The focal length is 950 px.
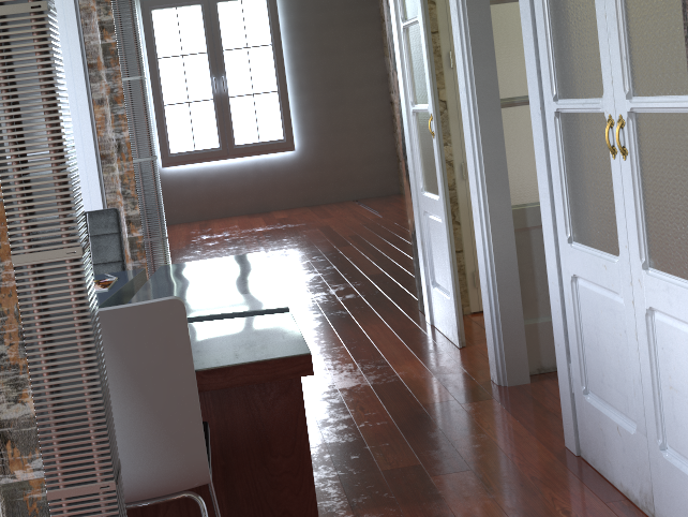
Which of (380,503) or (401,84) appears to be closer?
(380,503)

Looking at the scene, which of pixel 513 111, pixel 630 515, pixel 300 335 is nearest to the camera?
pixel 300 335

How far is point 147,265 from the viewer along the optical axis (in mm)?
4672

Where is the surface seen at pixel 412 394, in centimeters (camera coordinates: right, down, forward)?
(28, 57, 409)

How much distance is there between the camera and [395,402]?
158 inches

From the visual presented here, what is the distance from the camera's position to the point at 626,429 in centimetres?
286

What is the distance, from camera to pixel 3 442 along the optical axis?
1577mm

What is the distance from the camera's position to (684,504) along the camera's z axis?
257cm

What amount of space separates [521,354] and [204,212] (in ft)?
25.0

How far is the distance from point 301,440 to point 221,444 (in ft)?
0.79

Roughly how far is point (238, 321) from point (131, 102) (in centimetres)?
206

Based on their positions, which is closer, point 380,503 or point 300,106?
point 380,503

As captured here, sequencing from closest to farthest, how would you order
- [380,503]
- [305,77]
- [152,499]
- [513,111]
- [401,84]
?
[152,499] < [380,503] < [513,111] < [401,84] < [305,77]

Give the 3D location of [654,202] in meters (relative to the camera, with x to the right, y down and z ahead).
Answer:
(0.79, -0.15, 2.48)

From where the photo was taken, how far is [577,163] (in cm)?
292

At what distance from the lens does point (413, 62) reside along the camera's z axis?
478cm

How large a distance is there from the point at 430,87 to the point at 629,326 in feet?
6.70

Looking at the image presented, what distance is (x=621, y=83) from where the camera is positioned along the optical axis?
251cm

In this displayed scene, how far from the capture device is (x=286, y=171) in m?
11.3

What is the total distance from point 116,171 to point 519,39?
2.01m

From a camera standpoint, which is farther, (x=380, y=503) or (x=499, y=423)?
(x=499, y=423)

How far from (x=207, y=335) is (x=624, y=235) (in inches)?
46.6

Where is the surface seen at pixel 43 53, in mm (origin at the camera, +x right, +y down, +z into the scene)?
(-483, -329, 1479)
